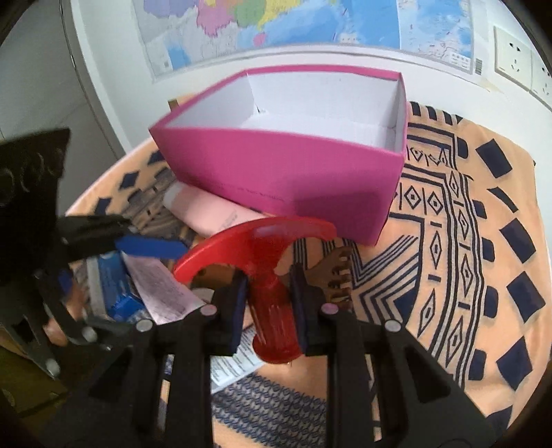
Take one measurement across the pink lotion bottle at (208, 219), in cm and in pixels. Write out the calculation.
Physical span ≈ 4.8 cm
Endpoints: (202, 236), (218, 196)
Span in the image = sqrt((218 - 202)^2 + (236 - 196)^2) = 43 px
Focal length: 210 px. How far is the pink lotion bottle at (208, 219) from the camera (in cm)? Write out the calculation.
Distance from the camera = focal length * physical span / span in the image = 210 * 4.8 / 43 = 23.4 cm
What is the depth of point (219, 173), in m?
0.22
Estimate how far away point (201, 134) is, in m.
0.18
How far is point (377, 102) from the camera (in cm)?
27.1
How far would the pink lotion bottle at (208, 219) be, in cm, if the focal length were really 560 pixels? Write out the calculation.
Distance from the camera = focal length * physical span / span in the image = 560 * 4.8 / 43 = 62.5 cm
